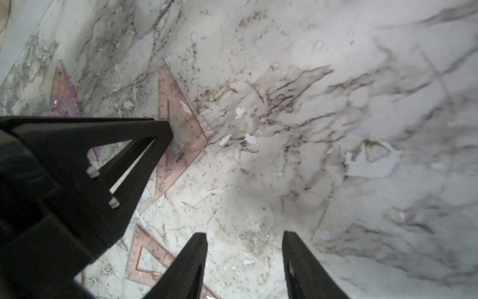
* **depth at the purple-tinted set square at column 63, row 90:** 20.2 cm
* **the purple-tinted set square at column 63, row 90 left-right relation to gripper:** left
